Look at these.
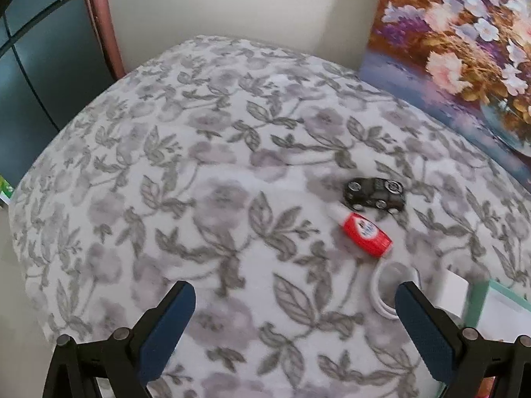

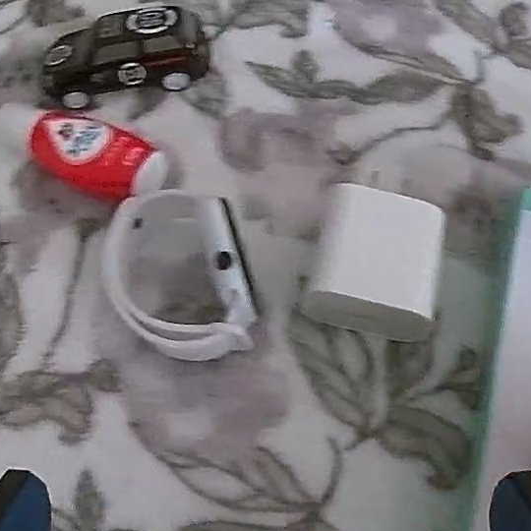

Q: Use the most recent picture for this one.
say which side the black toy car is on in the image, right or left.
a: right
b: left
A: b
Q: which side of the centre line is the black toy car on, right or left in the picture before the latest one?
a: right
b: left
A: a
